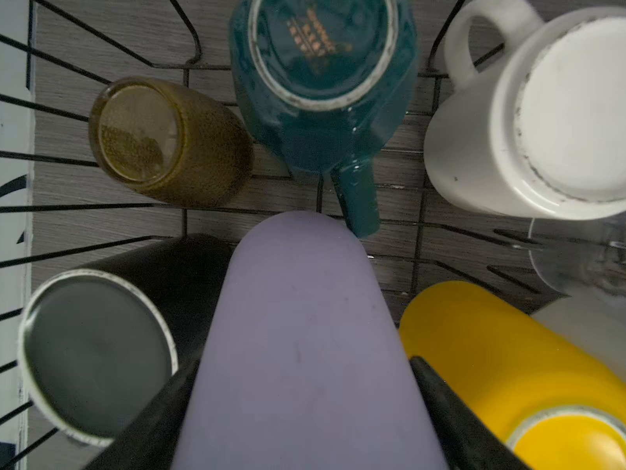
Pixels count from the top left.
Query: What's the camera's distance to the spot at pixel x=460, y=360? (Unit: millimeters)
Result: Roughly 137 mm from the viewpoint.
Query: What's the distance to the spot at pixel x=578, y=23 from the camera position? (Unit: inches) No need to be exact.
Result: 4 in from the camera.
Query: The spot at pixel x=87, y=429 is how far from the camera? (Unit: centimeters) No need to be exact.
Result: About 12 cm from the camera.
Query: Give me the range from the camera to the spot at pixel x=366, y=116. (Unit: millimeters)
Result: The depth is 85 mm.
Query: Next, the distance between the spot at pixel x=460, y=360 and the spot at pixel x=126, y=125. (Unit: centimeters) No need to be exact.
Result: Around 20 cm.
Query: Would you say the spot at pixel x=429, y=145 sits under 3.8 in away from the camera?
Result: no
